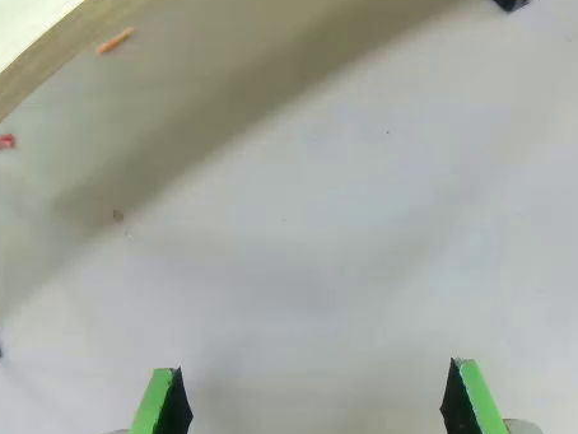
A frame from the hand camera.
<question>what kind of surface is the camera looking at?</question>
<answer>A mostly bare, pale whitish-grey surface with a few small bits on it.</answer>
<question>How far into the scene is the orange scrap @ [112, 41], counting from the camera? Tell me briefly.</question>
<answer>The orange scrap @ [112, 41] sits about 0.256 m away.</answer>
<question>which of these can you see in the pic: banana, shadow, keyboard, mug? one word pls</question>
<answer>Shadow</answer>
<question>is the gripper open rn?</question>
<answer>Yes, its two fingers are spread well apart.</answer>
